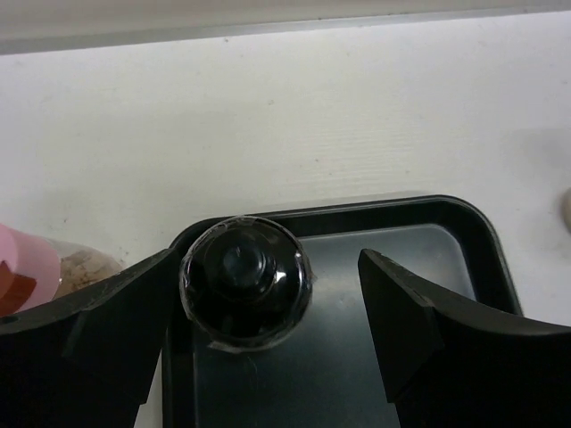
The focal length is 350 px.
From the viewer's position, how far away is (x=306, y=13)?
1.148ft

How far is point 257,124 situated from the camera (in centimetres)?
30.2

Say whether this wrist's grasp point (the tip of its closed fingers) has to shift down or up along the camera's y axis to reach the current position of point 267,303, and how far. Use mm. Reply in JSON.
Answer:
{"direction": "down", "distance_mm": 18}

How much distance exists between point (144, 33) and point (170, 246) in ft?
0.747

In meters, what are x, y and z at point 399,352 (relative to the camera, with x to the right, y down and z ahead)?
(0.035, 0.039, 0.100)

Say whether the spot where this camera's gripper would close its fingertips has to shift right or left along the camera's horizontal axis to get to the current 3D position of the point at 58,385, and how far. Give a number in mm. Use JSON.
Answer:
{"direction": "left", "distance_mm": 42}

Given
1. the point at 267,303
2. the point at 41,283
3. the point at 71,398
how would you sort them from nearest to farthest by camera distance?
1. the point at 71,398
2. the point at 267,303
3. the point at 41,283

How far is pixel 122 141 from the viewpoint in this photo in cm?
29.5

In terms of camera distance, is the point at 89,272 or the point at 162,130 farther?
the point at 162,130

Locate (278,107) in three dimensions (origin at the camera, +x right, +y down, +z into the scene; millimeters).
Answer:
(0, -99, 309)

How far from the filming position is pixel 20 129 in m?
0.296

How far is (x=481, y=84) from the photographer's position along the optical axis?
1.056 feet

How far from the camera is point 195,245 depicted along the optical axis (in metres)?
0.159

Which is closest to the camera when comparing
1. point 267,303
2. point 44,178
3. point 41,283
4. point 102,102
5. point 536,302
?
point 267,303

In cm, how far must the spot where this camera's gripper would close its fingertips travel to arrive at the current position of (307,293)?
2.4

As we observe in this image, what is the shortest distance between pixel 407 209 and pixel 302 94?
14.0cm

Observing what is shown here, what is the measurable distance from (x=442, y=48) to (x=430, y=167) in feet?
0.435

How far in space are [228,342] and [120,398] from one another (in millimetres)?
56

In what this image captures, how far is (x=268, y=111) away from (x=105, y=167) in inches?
5.71

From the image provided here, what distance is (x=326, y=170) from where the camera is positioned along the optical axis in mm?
289

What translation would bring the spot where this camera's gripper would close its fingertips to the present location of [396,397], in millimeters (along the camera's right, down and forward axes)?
(39, 36, -48)

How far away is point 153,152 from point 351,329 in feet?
0.697

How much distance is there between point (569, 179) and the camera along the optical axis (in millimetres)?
292

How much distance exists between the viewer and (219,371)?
9.40 inches

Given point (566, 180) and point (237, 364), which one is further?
point (566, 180)

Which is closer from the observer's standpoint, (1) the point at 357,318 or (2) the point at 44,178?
(1) the point at 357,318

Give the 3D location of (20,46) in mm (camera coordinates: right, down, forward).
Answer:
(-248, -165, 331)
